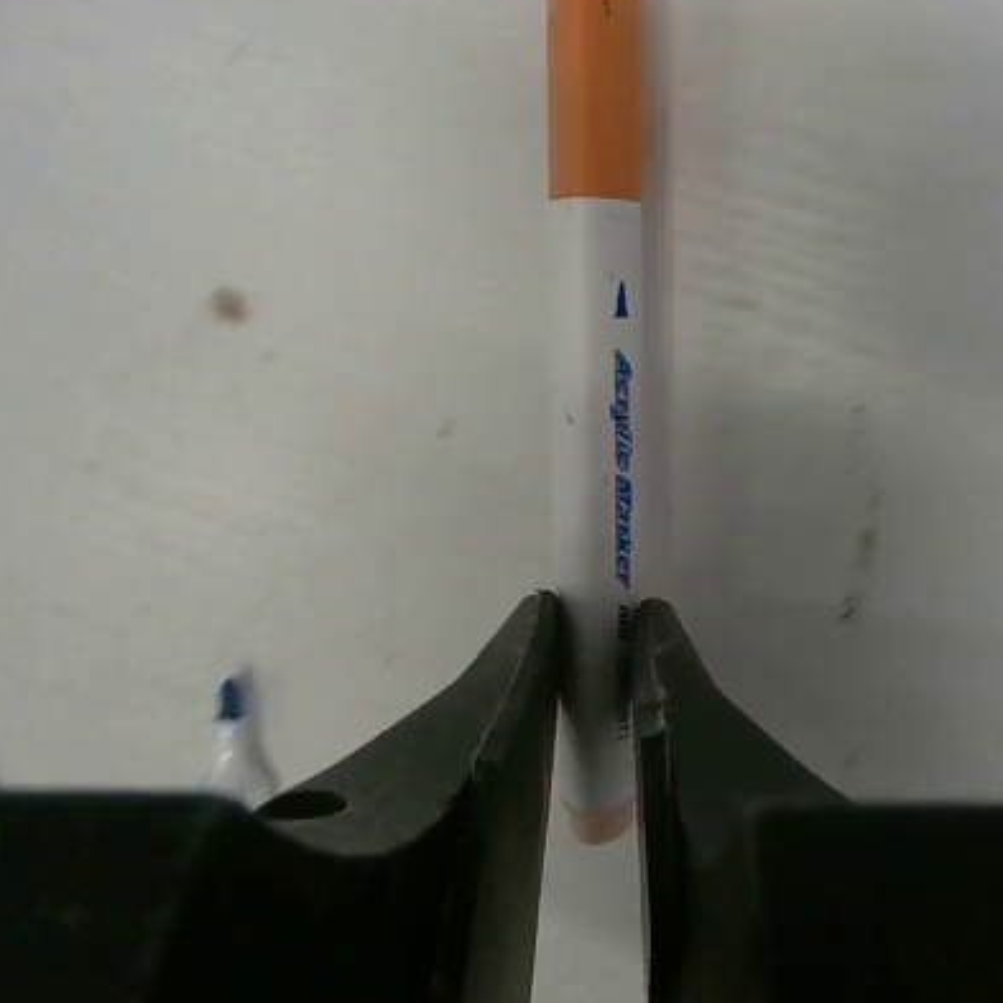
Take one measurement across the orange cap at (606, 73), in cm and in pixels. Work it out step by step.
Actual span ≈ 1.2 cm
Edge pixels: (551, 74), (642, 73)
Span in pixels = √((642 - 551)² + (74 - 73)²) = 91 px
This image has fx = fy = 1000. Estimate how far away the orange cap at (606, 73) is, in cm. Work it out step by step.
Distance from the camera = focal length × actual span / span in pixels = 1000 × 1.2 / 91 = 13.2 cm
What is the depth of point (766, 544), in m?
0.15
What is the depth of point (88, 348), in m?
0.18
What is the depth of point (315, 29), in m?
0.15
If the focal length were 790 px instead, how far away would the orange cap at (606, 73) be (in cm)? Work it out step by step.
Distance from the camera = focal length × actual span / span in pixels = 790 × 1.2 / 91 = 10.4 cm
